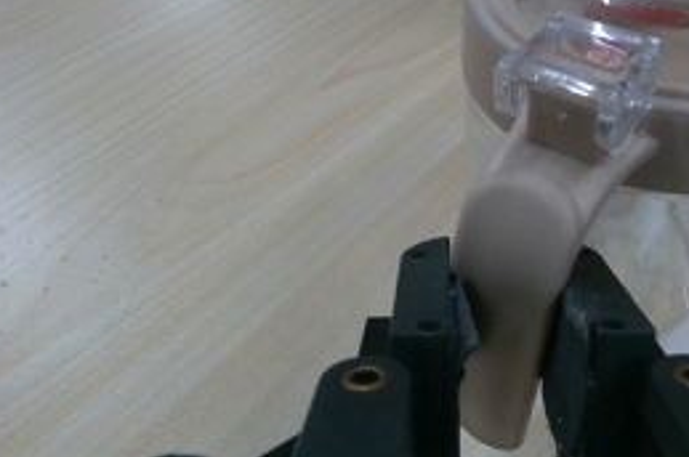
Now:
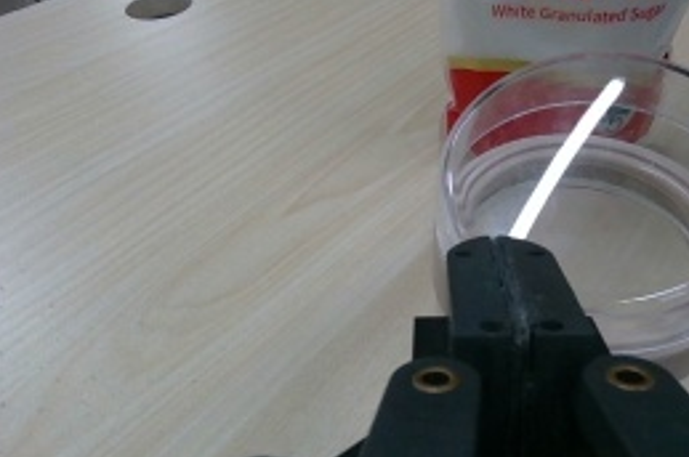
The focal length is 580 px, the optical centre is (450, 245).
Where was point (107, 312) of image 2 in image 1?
[121, 188]
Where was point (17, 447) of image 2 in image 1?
[19, 328]
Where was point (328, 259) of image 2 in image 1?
[373, 132]
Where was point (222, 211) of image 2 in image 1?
[250, 85]
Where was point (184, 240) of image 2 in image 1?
[208, 115]
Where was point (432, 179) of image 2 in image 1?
hidden
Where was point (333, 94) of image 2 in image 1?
out of view
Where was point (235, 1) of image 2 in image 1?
out of view
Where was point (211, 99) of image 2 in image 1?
out of view
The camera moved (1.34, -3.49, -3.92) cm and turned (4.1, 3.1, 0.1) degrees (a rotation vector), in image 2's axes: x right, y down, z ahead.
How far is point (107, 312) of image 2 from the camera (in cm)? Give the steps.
Same point in image 1: (121, 188)
Lens distortion: small
Without the rotation = (121, 188) rotated by (-4.1, -3.1, -0.1) degrees = (80, 229)
Disparity in y = 229 − 312 = -83 px
Pixels from centre = 229 − 245 = -16 px
Depth = (focal length × move down − pixels from centre × move ahead) / disparity = (580 × (-3.49) − (-16) × (-3.92)) / (-83) = (-2024.2 − 62.72) / (-83) = -2086.92 / (-83) = 25.1 cm
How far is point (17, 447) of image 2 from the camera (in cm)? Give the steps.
Same point in image 1: (19, 328)
Lens distortion: small
Without the rotation = (19, 328) rotated by (-4.1, -3.1, -0.1) degrees = (-38, 376)
Disparity in y = 376 − 447 = -71 px
Pixels from centre = 376 − 245 = 131 px
Depth = (focal length × move down − pixels from centre × move ahead) / disparity = (580 × (-3.49) − 131 × (-3.92)) / (-71) = (-2024.2 − (-513.52)) / (-71) = -1510.68 / (-71) = 21.3 cm
